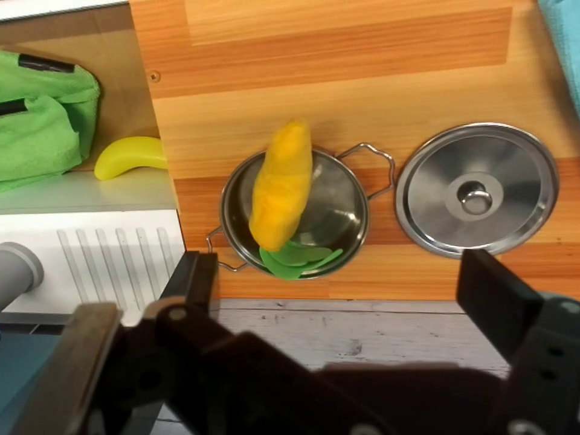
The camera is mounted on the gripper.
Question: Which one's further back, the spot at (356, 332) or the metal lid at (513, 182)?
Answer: the spot at (356, 332)

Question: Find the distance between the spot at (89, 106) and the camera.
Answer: approximately 399 millimeters

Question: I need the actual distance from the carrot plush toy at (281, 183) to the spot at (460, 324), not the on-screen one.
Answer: approximately 185 millimeters

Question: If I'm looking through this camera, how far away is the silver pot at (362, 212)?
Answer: approximately 304 millimeters

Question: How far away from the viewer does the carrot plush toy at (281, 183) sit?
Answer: approximately 265 millimeters

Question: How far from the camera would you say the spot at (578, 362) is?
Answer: approximately 92 millimeters

